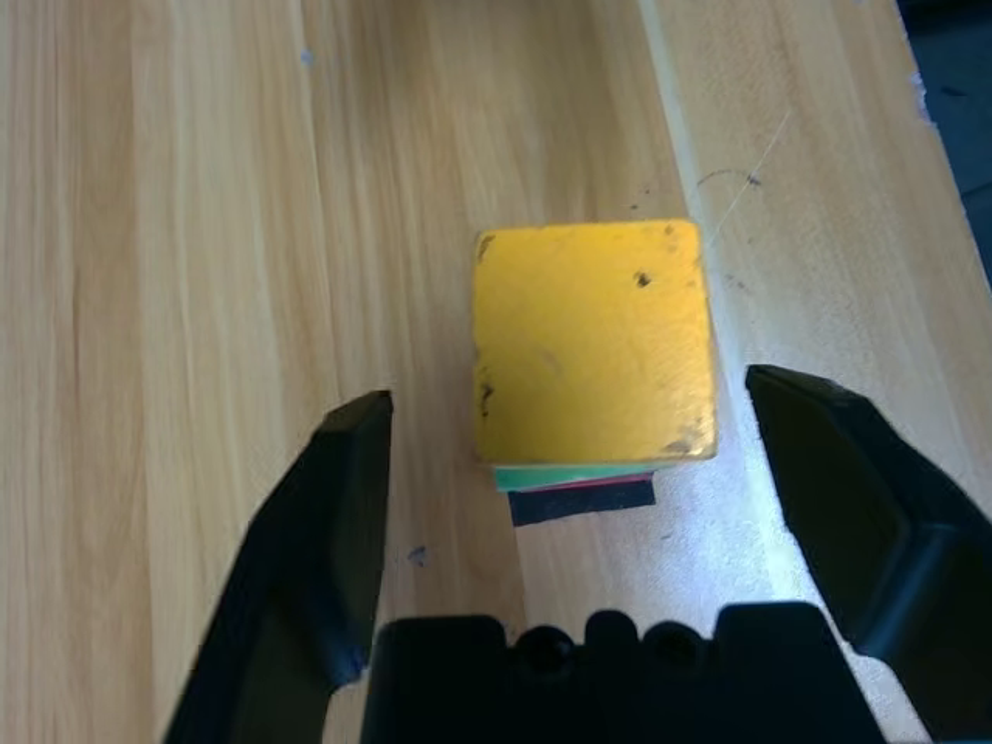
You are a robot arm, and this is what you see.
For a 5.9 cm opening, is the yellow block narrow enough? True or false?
True
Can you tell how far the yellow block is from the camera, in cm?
It's about 11 cm away.
